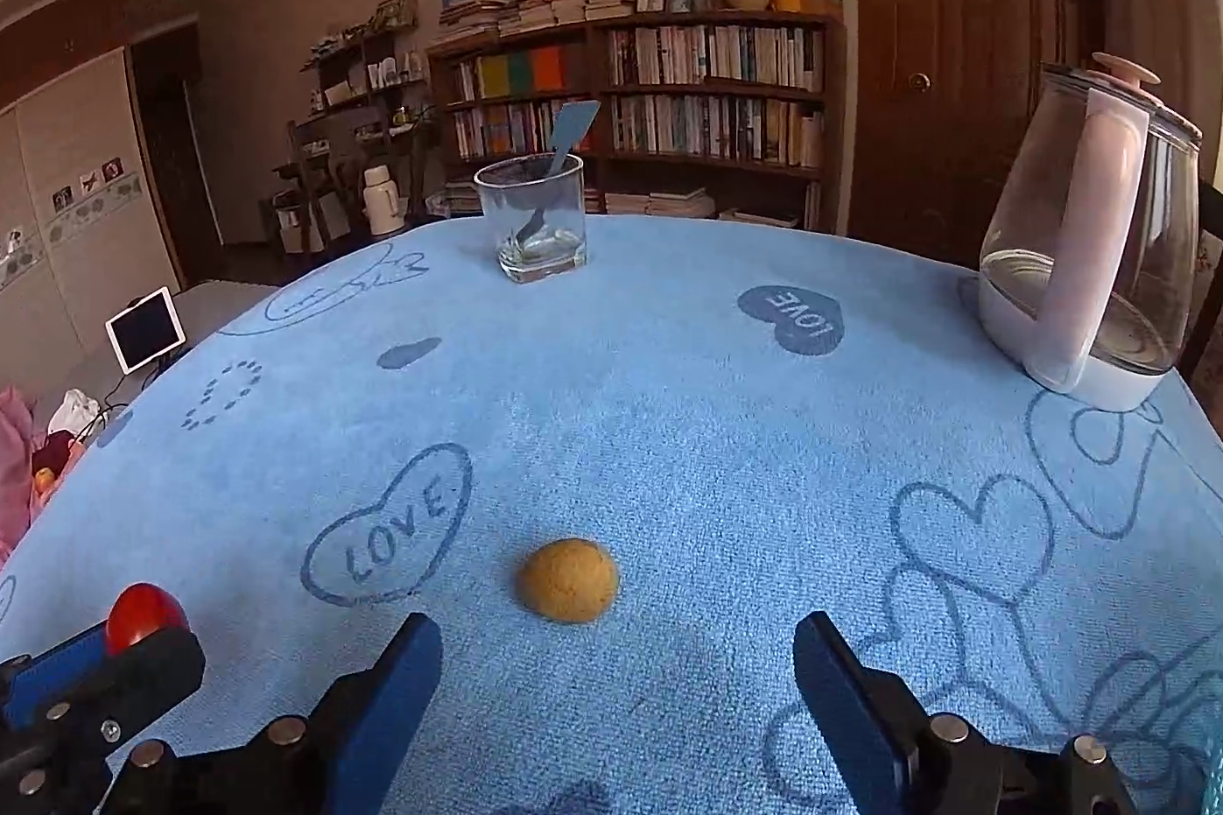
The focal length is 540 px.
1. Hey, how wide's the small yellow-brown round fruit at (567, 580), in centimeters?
3.2 cm or so.
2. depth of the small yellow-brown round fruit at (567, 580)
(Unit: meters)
Maybe 0.149 m.
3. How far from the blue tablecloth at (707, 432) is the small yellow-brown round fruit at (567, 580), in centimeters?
That's roughly 9.6 cm.
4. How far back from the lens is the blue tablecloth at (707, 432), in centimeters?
Roughly 21.4 cm.
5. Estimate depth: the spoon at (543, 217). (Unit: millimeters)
Roughly 318 mm.
